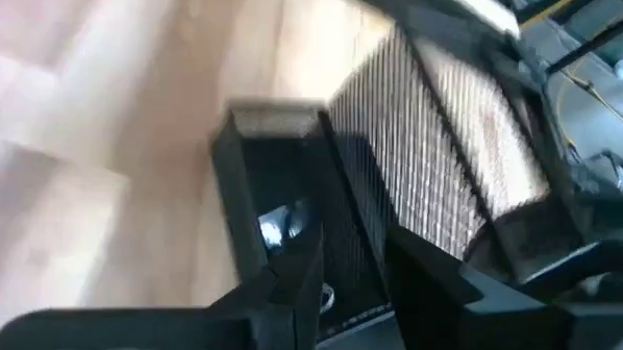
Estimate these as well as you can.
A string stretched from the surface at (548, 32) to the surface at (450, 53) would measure 371.9 centimetres.
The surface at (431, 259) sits 7.5 centimetres from the camera.
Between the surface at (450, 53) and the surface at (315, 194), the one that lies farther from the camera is the surface at (315, 194).
